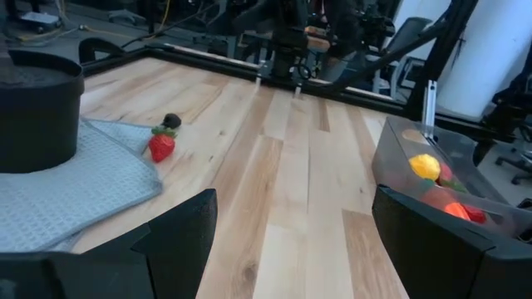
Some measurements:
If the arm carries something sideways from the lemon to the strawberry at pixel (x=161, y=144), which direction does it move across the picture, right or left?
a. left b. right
a.
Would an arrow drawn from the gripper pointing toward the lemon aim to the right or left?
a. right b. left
a.
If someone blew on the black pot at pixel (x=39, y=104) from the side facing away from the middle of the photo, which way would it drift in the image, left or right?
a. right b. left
a.
